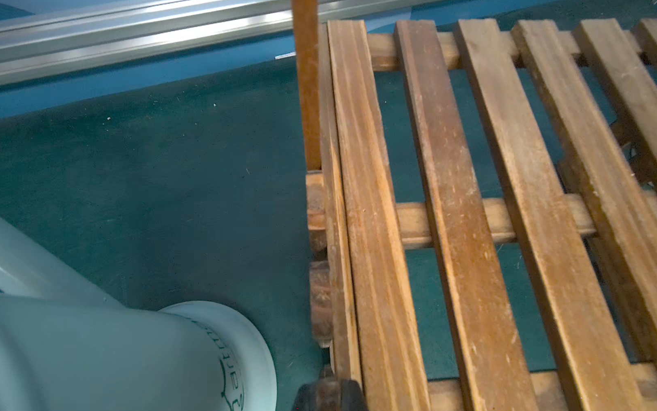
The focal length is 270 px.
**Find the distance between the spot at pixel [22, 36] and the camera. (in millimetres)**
The camera is 252 mm from the spot at pixel [22, 36].

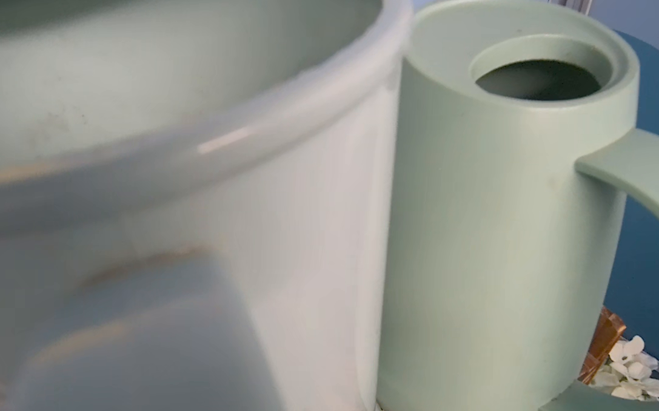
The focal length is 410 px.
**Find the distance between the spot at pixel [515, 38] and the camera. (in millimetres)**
The camera is 170 mm from the spot at pixel [515, 38].

